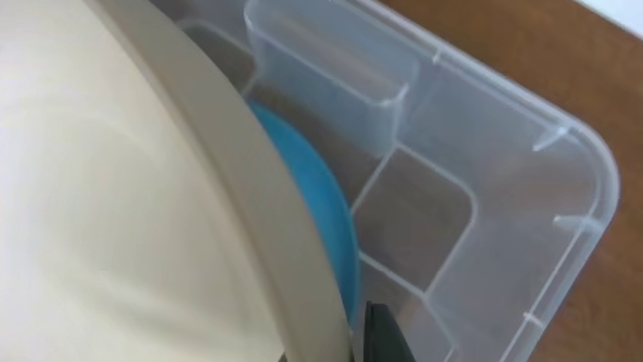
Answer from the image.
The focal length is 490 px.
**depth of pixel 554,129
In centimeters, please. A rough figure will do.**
Around 19 cm

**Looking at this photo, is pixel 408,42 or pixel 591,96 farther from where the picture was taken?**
Pixel 591,96

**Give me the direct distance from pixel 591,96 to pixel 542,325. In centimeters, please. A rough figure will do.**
Around 20 cm

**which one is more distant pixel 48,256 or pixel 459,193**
Pixel 459,193

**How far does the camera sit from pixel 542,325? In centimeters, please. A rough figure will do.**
Around 19 cm

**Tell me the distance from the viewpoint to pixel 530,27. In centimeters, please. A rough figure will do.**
Around 33 cm

